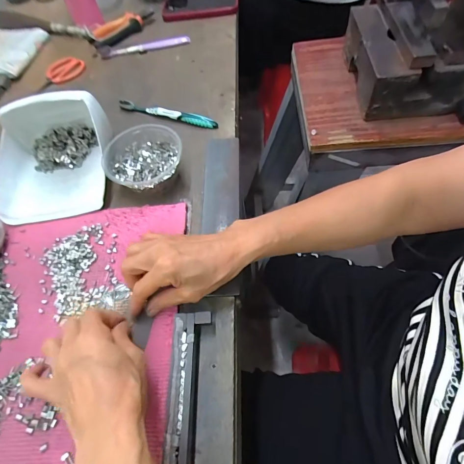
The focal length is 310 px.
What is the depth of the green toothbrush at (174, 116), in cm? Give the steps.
Opposite edges: (119, 102), (218, 125)
Actual size across the line of sight: about 17.0 cm
Size in the image = sqrt((218 - 119)^2 + (125 - 102)^2) = 102 px
Distance = focal length * actual size / size in the image = 310 * 17.0 / 102 = 51.7 cm
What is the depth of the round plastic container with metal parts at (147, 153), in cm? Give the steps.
Opposite edges: (101, 157), (181, 157)
Actual size across the line of sight: about 11.2 cm
Size in the image = 181 - 101 = 80 px
Distance = focal length * actual size / size in the image = 310 * 11.2 / 80 = 43.4 cm
